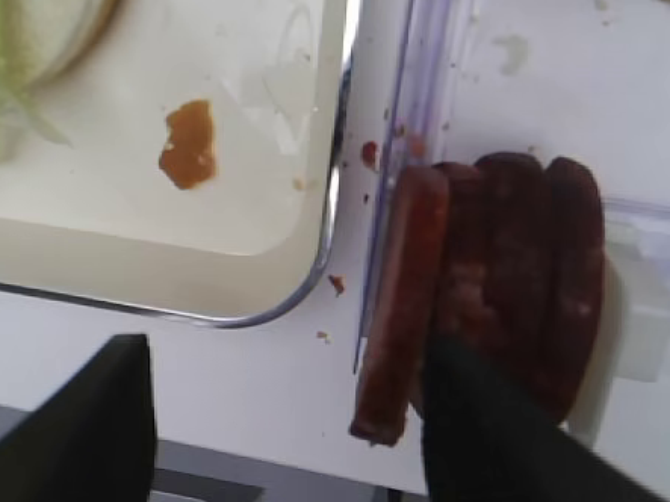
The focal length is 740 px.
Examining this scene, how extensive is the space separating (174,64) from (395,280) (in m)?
0.09

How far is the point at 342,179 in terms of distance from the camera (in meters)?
0.20

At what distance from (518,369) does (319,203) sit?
7.5 cm

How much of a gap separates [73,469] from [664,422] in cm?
18.7

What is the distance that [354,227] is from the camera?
21.0cm

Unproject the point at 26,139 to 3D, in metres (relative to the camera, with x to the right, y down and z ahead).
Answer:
(-0.090, -0.032, 0.209)

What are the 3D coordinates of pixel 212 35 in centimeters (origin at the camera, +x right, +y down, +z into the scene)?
(-3.2, -5.7, 19.1)

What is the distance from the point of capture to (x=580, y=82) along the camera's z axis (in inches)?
7.36

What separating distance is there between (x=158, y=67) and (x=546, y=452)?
0.15 m

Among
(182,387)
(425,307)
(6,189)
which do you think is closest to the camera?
(425,307)

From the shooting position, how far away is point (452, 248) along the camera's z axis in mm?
152

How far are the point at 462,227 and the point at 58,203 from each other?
126 millimetres

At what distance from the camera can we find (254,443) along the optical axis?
245 mm

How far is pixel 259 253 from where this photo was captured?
214 mm

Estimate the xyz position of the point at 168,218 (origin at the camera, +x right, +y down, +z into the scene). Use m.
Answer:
(-0.049, -0.009, 0.214)

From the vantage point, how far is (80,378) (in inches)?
4.00

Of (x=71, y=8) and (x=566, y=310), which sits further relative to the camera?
(x=71, y=8)

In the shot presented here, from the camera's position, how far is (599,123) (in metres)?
0.19

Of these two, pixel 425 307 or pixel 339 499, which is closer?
pixel 425 307

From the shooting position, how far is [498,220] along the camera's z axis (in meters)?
0.15

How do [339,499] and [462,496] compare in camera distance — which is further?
[339,499]

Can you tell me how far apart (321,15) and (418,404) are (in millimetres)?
98

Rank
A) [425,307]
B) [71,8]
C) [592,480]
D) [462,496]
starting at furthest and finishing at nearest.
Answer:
1. [71,8]
2. [425,307]
3. [462,496]
4. [592,480]
